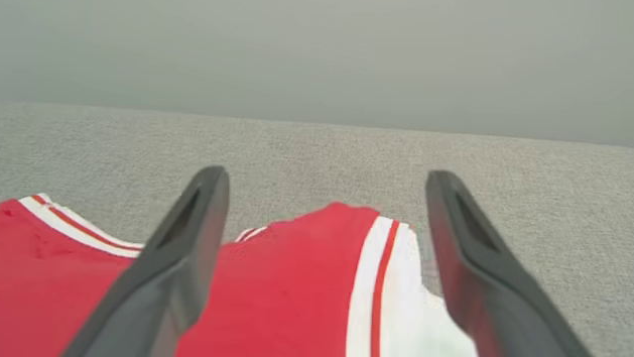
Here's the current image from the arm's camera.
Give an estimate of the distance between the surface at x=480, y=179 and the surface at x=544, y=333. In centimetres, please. 31.0 centimetres
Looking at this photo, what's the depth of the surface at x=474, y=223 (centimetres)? 9.3 centimetres
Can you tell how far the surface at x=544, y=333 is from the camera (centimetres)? 7.1 centimetres
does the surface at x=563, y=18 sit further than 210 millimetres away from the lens yes
